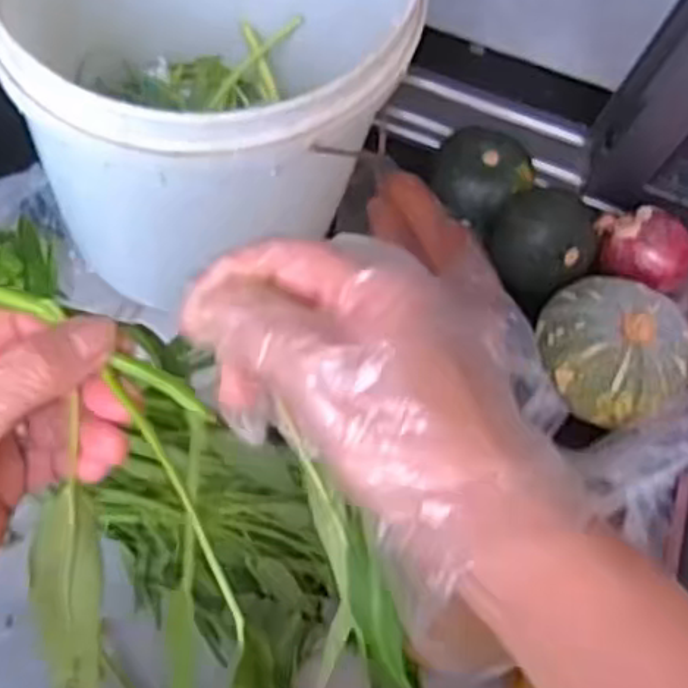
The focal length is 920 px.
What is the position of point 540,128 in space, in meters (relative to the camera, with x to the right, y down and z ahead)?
(0.199, -0.224, 0.967)

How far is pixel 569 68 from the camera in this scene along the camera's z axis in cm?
99.8

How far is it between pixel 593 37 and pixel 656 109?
250 millimetres

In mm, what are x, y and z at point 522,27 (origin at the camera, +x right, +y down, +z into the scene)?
(191, -344, 1002)

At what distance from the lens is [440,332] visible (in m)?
0.280

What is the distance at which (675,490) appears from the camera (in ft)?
2.334

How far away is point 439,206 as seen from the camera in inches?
33.63

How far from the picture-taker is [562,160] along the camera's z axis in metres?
0.963

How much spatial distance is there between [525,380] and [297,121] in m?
0.333

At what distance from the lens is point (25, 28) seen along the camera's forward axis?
2.135 feet

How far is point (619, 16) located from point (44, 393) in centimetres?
93.5

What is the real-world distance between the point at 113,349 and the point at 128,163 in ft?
0.989

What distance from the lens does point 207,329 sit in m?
0.306

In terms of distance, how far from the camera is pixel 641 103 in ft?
2.701

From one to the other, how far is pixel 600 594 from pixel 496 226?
0.614 m

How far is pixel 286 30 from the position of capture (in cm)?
81.9

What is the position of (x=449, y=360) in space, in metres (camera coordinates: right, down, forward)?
(0.030, 0.004, 0.278)

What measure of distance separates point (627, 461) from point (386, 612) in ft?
1.593
